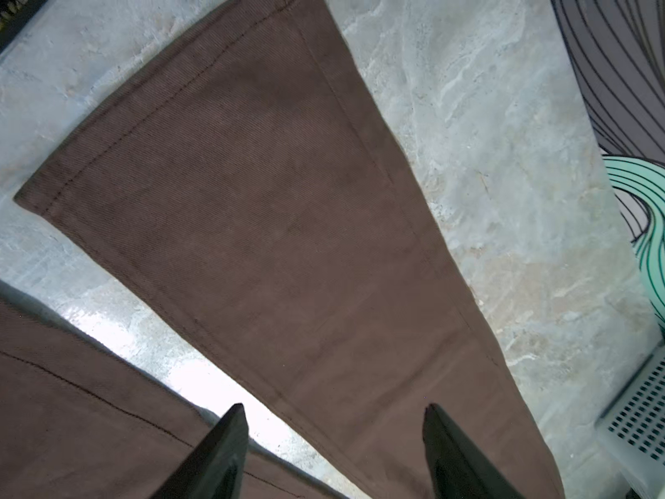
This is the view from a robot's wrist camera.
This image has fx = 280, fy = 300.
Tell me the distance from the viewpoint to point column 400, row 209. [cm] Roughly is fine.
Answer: 25 centimeters.
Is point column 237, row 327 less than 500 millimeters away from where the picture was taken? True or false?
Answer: true
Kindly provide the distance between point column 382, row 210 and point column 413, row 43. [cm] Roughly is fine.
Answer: approx 12 centimeters
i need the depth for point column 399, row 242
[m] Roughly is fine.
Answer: That's 0.26 meters.
